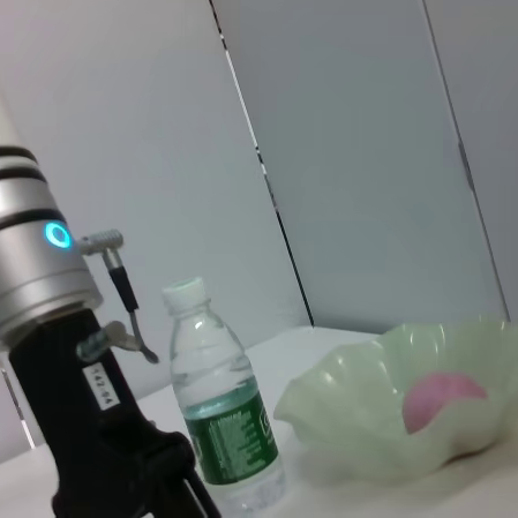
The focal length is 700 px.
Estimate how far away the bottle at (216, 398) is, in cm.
50.5
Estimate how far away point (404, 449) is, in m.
0.466
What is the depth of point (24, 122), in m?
0.840
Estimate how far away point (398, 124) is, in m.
0.720
